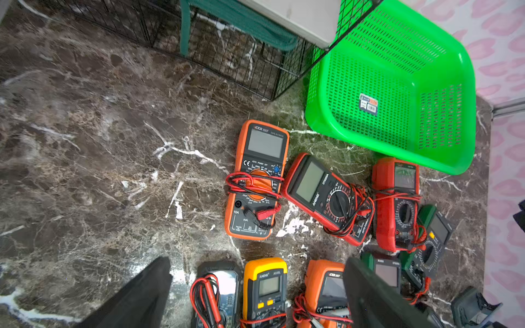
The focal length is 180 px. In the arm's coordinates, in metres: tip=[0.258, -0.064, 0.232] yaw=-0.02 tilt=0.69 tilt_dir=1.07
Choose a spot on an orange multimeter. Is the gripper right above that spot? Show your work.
Orange multimeter: pixel (256, 182)
Spot straight below the gripper: (209, 214)
Offset right in the image ≈ 0.061 m
Offset up in the image ≈ 0.047 m
Image right, in the arm's axes = (cos(yaw), sin(yaw)) = (cos(-0.02), sin(-0.02)) = (1.000, -0.020)
Image up, in the arm's axes = (-sin(yaw), cos(yaw)) = (0.020, 1.000)
Move = offset right * image right + offset up * image up = 0.061 * (1.000, -0.020) + 0.047 * (0.020, 1.000) = (0.062, 0.046) m
Target = tip + move = (0.258, -0.064) + (0.062, 0.046) = (0.320, -0.018) m
Length of the move = sqrt(0.062^2 + 0.046^2) = 0.077 m
Lined up (within 0.02 m)? 0.077 >= 0.02, so no
